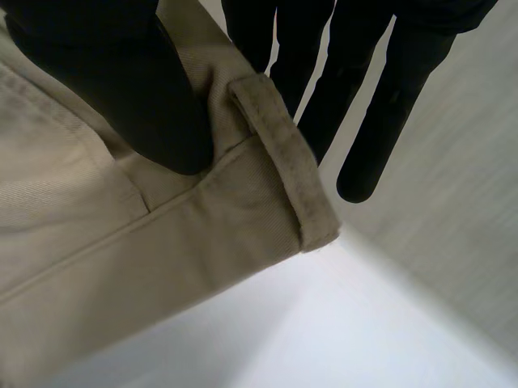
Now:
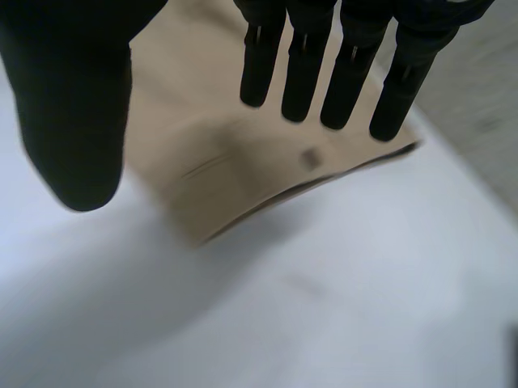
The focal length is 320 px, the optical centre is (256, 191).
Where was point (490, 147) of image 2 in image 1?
[387, 255]
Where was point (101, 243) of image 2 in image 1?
out of view
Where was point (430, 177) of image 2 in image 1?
[338, 307]
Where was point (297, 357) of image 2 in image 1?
out of view
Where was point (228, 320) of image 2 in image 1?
out of view
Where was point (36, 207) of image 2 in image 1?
out of view
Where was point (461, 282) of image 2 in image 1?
out of view
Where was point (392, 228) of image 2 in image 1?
out of view
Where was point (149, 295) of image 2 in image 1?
out of view
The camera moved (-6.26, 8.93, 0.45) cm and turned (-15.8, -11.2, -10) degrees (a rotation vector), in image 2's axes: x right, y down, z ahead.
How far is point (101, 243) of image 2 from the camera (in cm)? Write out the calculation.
Same point in image 1: out of view, so can't triangulate
Depth ≈ 17.3 cm
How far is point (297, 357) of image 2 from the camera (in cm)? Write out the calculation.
Same point in image 1: out of view, so can't triangulate
Depth ≈ 19.6 cm
